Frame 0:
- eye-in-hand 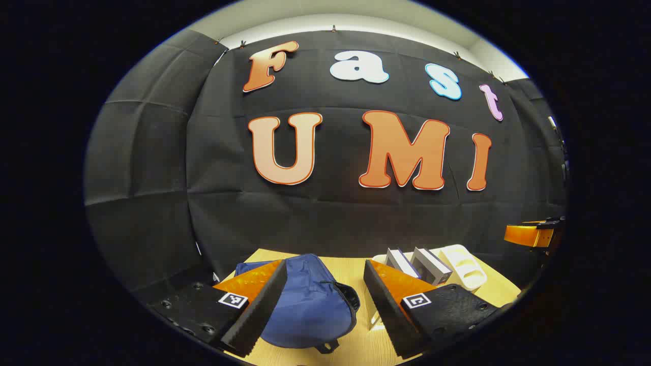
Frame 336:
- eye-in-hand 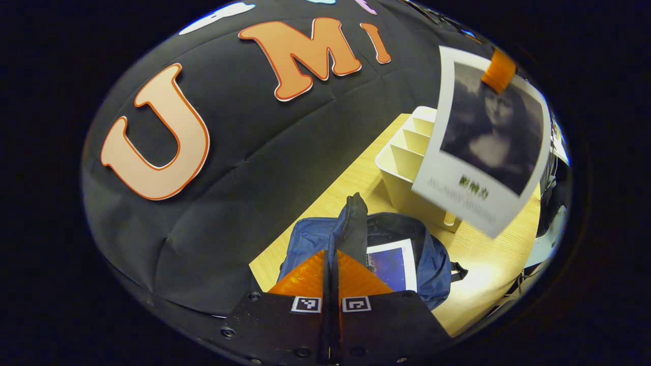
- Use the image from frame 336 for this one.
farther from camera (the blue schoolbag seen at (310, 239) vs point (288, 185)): point (288, 185)
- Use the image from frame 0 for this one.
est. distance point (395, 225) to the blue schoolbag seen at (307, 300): 48.5 cm
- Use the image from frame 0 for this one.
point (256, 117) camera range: 56.7 cm
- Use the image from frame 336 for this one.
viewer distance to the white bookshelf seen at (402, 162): 40.6 cm
